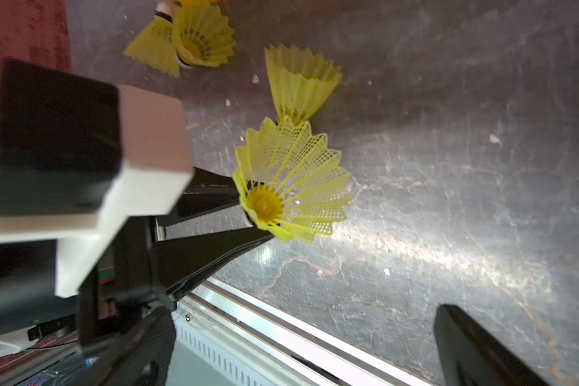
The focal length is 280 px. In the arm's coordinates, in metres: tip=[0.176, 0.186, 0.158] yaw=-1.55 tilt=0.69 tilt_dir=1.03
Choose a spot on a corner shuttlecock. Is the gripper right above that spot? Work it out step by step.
Corner shuttlecock: pixel (296, 104)
Spot straight below the gripper: (413, 218)
Offset right in the image ≈ -0.083 m
Offset up in the image ≈ 0.083 m
Image right, in the arm's axes = (cos(yaw), sin(yaw)) = (cos(-1.55), sin(-1.55)) = (0.021, -1.000)
Image up, in the arm's axes = (-sin(yaw), cos(yaw)) = (1.000, 0.021)
Move = offset right * image right + offset up * image up = -0.083 * (0.021, -1.000) + 0.083 * (1.000, 0.021) = (0.081, 0.085) m
New position = tip + move = (0.176, 0.186) + (0.081, 0.085) = (0.257, 0.271) m
Length of the move = sqrt(0.081^2 + 0.085^2) = 0.117 m
Lined up (within 0.02 m)? 0.117 >= 0.02, so no
